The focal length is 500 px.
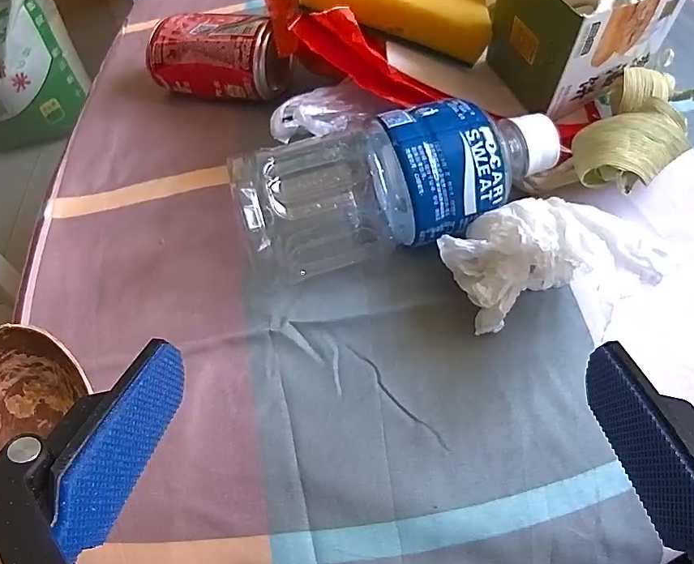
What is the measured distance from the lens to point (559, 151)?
8.93 inches

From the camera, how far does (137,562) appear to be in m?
0.18

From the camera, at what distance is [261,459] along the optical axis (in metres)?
0.20

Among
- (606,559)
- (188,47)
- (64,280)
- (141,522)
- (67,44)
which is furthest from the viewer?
(67,44)

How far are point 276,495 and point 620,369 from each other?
152 mm

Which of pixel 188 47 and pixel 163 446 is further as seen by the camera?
pixel 188 47

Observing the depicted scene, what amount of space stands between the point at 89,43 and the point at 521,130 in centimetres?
121.1

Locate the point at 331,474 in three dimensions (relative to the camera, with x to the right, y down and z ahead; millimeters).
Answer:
(-7, 81, 199)

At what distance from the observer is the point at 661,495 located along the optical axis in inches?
2.84

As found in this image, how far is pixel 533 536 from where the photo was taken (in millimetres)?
174

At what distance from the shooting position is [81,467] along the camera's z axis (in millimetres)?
73

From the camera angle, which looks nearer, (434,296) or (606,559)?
(606,559)

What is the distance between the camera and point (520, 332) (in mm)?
220

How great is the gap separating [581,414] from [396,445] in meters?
0.08

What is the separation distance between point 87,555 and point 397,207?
0.712 feet

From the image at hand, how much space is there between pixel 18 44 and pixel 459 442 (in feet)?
3.71

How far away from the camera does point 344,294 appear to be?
238 mm

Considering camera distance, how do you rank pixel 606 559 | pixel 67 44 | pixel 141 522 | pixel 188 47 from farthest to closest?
pixel 67 44 → pixel 188 47 → pixel 141 522 → pixel 606 559

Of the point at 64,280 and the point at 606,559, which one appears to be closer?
the point at 606,559

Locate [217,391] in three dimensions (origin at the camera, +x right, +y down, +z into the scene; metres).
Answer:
(-0.059, 0.052, 0.221)

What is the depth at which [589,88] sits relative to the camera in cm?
25.0

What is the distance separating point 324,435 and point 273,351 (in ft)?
0.15

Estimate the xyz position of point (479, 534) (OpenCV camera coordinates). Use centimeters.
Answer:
(5.1, 10.4, 17.8)
